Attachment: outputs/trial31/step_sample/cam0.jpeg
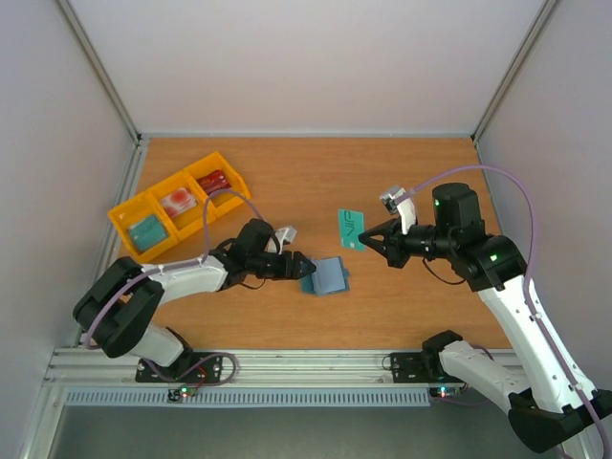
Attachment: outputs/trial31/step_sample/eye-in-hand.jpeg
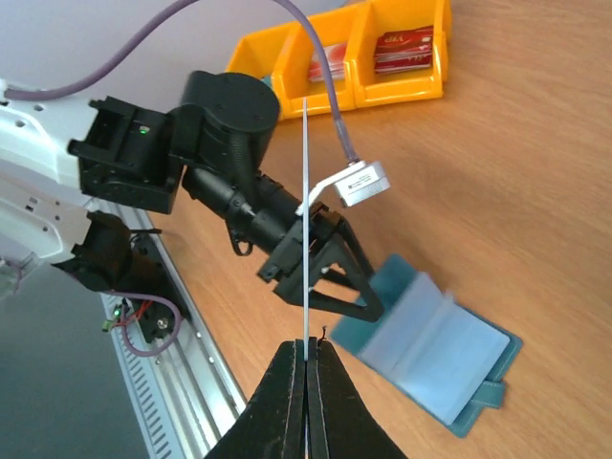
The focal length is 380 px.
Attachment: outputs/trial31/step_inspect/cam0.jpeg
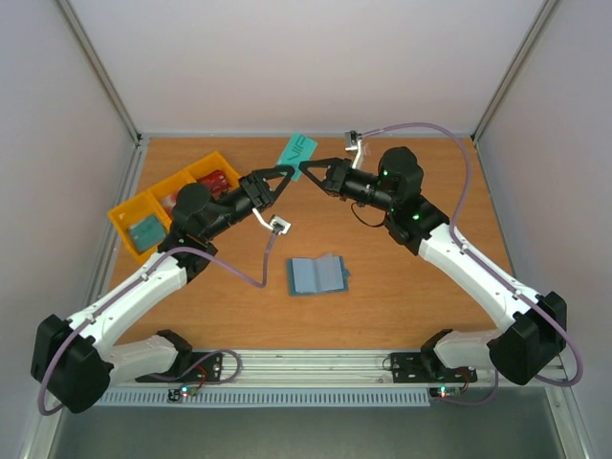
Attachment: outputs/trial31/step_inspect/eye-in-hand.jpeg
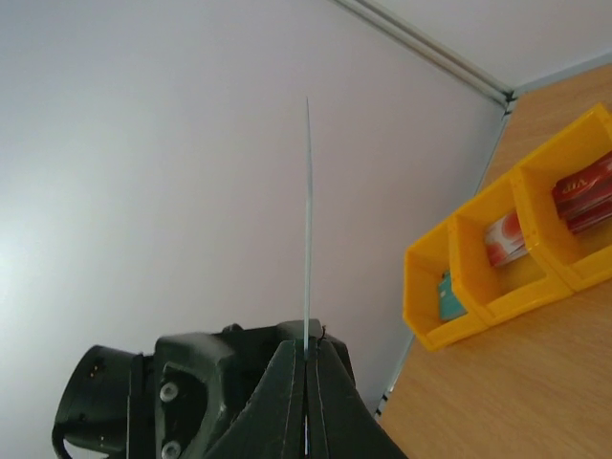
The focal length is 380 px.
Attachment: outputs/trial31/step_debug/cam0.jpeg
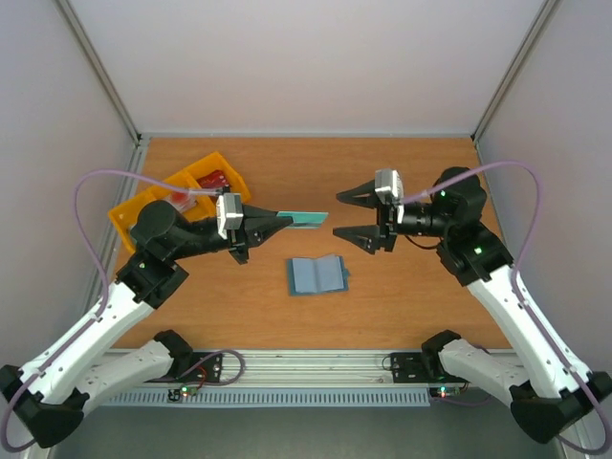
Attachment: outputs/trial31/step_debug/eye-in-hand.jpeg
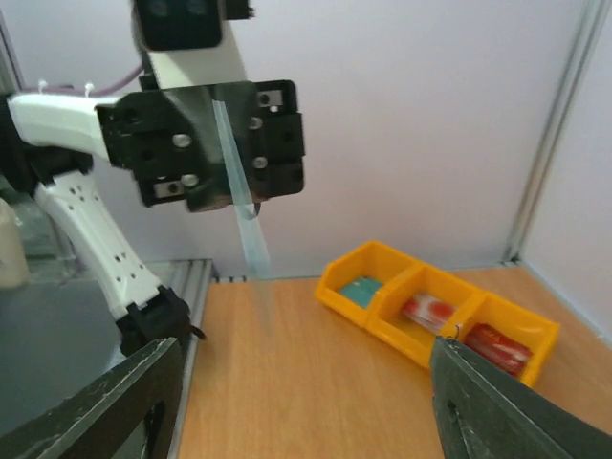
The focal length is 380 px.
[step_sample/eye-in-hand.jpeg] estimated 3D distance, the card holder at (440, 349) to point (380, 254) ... 125 mm
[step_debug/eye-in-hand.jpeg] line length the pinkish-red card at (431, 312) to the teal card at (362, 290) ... 138 mm
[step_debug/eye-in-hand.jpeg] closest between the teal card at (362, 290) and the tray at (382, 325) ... the tray
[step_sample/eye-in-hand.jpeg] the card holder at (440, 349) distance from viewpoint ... 356 mm
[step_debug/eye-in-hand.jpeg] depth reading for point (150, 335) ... 491 mm
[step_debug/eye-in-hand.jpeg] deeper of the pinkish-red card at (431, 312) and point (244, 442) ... the pinkish-red card at (431, 312)
